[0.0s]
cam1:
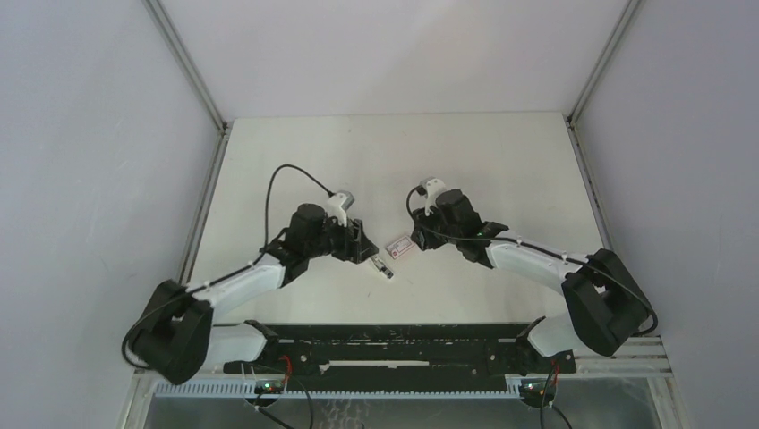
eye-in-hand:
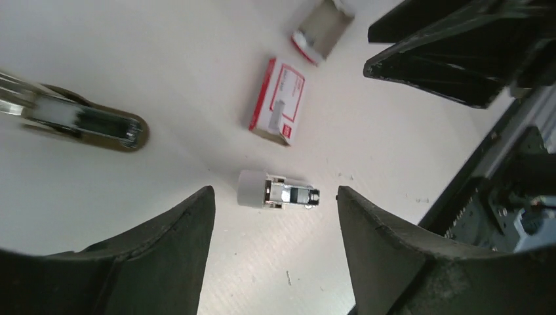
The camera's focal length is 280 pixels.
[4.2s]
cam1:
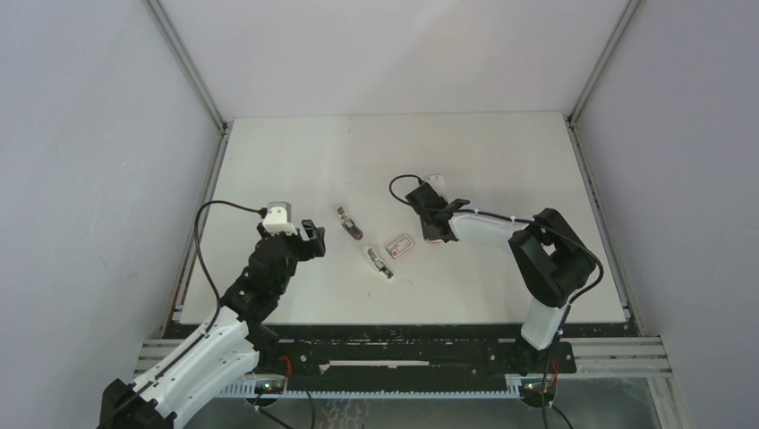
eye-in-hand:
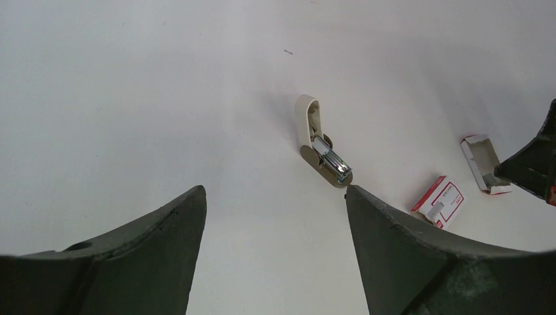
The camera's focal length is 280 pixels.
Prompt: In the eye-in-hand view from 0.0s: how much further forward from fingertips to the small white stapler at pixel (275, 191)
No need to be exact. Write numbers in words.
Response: Four centimetres

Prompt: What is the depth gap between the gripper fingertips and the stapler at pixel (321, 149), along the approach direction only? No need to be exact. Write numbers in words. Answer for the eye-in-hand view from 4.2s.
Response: Twelve centimetres

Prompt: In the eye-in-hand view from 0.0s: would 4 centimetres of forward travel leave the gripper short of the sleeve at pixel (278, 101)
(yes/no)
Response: Yes

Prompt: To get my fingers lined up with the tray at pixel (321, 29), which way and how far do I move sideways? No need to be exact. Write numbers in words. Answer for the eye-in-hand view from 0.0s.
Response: Four centimetres to the right

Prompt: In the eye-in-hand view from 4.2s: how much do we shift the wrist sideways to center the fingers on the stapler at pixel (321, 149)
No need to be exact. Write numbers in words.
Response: Five centimetres to the right

